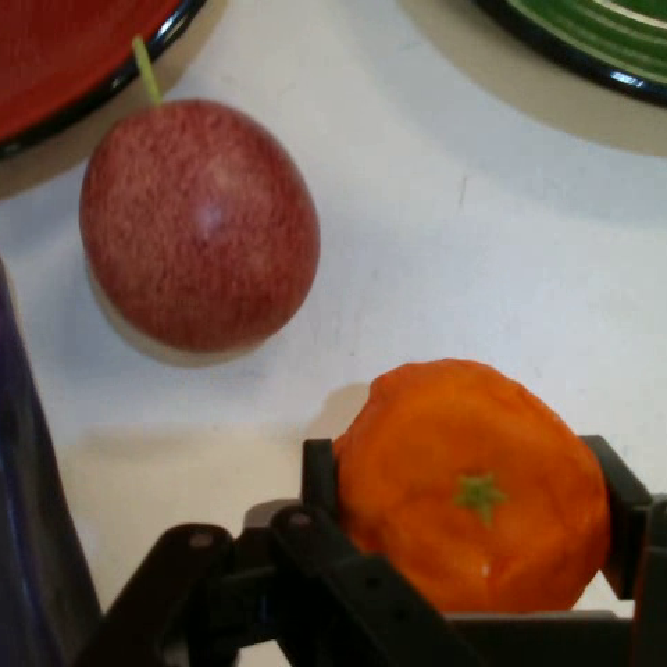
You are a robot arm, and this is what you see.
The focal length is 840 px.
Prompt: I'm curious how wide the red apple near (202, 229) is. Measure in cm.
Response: Around 6.0 centimetres.

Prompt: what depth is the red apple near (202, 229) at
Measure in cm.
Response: Around 20.4 centimetres.

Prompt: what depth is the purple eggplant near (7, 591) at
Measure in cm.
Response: Around 21.5 centimetres.

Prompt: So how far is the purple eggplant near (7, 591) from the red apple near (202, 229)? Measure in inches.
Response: Around 4.1 inches.

